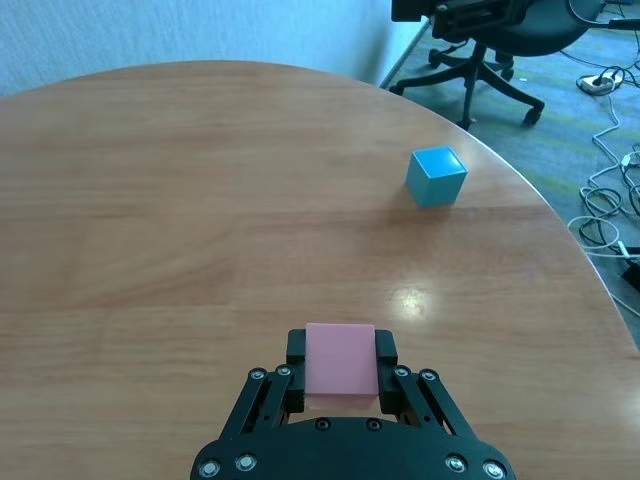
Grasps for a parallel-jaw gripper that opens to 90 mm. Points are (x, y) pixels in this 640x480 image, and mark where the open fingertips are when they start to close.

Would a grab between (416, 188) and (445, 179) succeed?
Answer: No

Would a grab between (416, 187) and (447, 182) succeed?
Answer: No

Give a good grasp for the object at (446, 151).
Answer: [[388, 193], [471, 174]]

